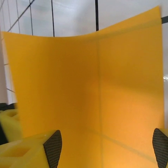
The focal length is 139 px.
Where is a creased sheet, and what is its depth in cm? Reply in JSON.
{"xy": [97, 91], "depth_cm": 14.1}
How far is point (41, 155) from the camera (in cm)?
6.8
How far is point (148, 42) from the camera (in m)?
0.10
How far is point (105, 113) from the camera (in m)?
0.14
